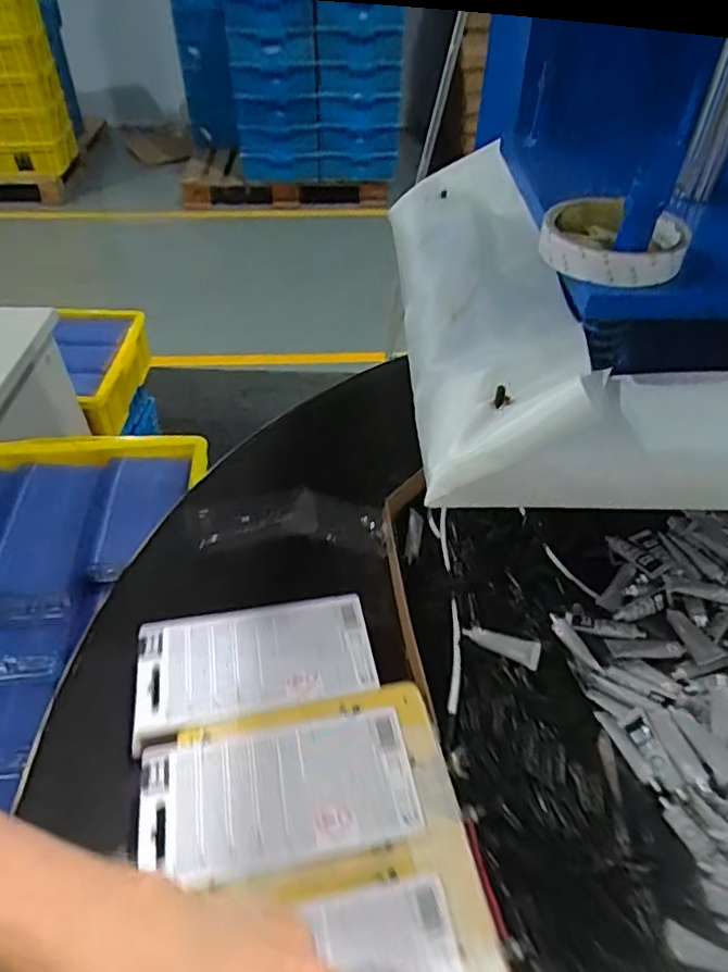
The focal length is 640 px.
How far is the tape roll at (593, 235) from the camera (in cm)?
38.9
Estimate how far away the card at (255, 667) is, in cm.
44.8
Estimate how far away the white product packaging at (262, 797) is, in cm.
38.2
